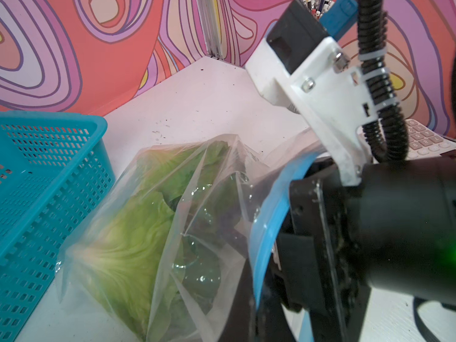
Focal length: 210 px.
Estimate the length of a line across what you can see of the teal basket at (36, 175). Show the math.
Actual size ≈ 26.4 cm
Opposite edges: (36, 112), (36, 305)
Size in the image = 305 − 112 = 193 px
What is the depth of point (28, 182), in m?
0.38
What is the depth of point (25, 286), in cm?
23.3
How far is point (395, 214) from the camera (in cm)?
8.2
